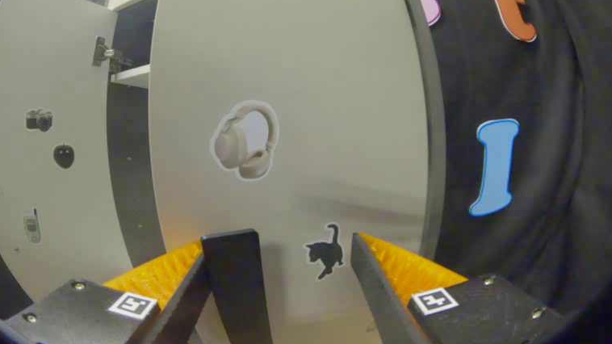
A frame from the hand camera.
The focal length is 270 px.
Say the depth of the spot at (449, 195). I'd say 25.6 inches.
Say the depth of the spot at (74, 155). I'd say 11.2 inches.
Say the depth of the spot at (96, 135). I'd say 12.7 inches.
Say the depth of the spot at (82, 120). I'd say 11.4 inches.
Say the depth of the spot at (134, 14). I'd say 12.8 inches.
